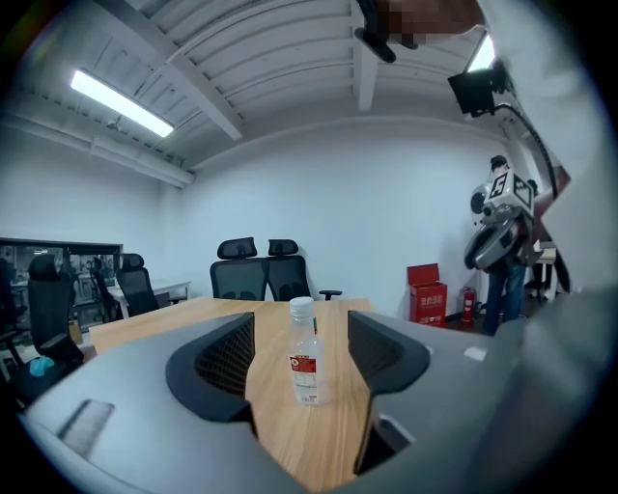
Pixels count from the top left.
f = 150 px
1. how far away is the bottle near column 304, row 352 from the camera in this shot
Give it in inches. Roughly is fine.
The bottle near column 304, row 352 sits about 7 in away.
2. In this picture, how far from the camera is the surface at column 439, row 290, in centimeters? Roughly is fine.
The surface at column 439, row 290 sits about 92 cm away.
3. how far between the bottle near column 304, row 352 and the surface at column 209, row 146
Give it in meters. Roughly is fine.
Roughly 2.44 m.
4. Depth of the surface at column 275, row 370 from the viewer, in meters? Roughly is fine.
It's 0.25 m away.
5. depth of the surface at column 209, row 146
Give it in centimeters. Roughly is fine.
153 cm, roughly.
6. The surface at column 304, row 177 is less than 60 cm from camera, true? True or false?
False
